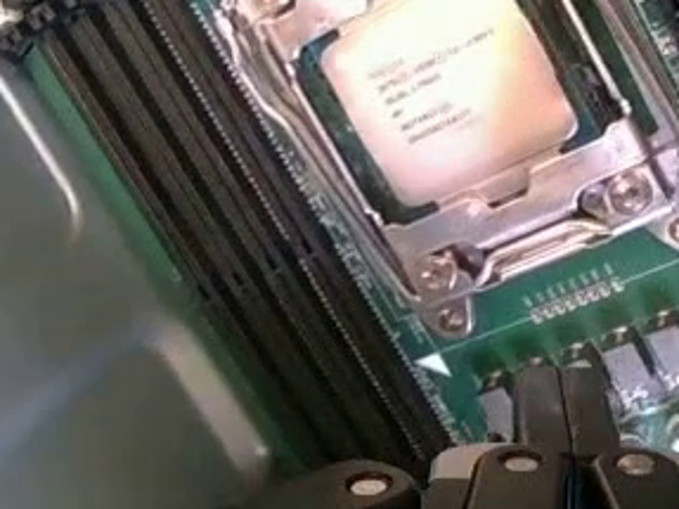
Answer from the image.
Query: In this image, which is closer: the surface at (8, 200) or the surface at (379, 8)?
Result: The surface at (379, 8).
Query: the surface at (313, 443) vs the surface at (595, 181), which is further away
Result: The surface at (313, 443).
Query: How far is the surface at (157, 17) from the surface at (431, 308)?
Result: 8.8 centimetres.
Query: Depth to the surface at (313, 98), please.
Result: 19.6 centimetres.
Query: Camera distance of the surface at (157, 17)?
Result: 20.3 centimetres.
